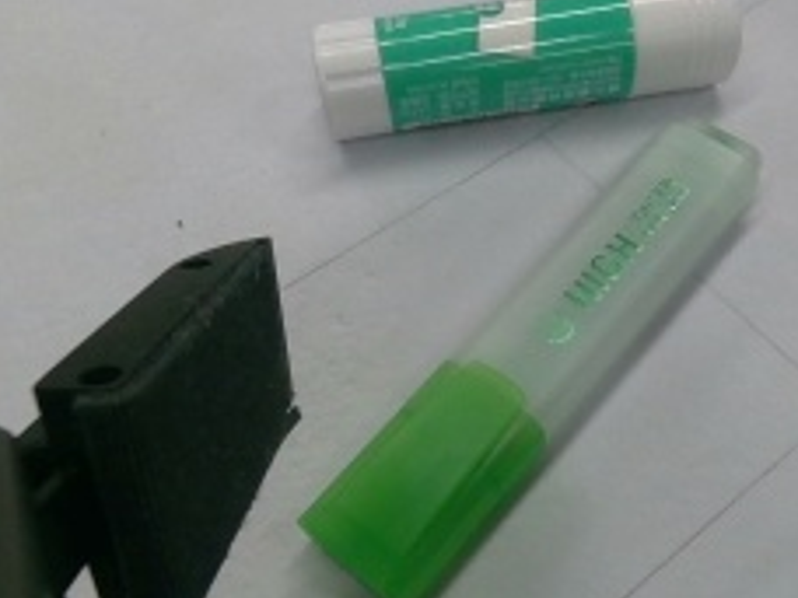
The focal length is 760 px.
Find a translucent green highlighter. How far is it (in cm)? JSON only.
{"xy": [432, 484], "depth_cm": 12.7}
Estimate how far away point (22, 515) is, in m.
0.062
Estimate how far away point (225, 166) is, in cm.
17.9
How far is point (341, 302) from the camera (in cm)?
16.1
